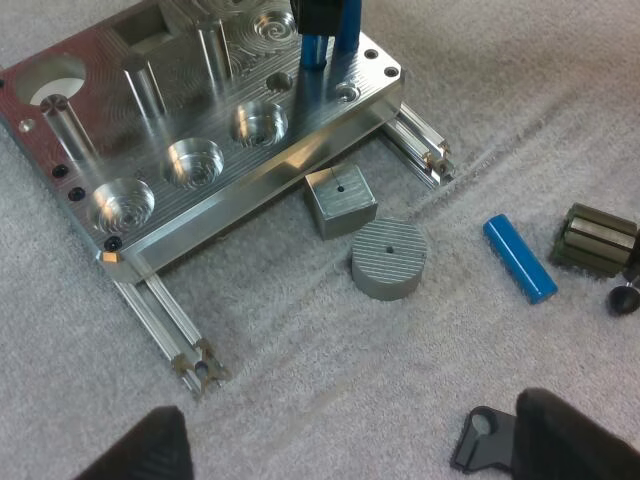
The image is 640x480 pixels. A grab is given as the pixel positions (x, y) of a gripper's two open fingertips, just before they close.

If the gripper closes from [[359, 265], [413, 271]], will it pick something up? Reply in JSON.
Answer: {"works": false, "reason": "too_narrow"}

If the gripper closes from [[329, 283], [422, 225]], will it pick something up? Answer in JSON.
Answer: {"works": true}

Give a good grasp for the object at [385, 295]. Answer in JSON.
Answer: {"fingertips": [[335, 256], [438, 274]]}

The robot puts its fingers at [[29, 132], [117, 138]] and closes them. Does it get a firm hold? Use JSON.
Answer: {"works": true}

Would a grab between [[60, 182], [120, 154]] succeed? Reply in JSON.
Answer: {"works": false, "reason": "misses"}

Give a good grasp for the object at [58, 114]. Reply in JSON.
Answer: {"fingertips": [[43, 150], [101, 123]]}

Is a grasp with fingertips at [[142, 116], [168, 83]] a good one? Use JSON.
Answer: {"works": true}

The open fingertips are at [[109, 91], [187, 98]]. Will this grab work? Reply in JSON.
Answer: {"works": true}

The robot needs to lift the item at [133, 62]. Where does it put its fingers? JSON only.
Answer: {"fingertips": [[118, 104], [175, 87]]}

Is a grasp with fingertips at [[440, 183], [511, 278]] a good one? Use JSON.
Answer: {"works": false, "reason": "finger_hits_object"}

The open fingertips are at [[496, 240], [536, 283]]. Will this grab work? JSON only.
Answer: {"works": false, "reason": "too_narrow"}

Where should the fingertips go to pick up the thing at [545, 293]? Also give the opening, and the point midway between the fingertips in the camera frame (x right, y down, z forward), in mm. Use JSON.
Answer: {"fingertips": [[481, 212], [554, 314]], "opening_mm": 88, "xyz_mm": [127, 7, 422]}

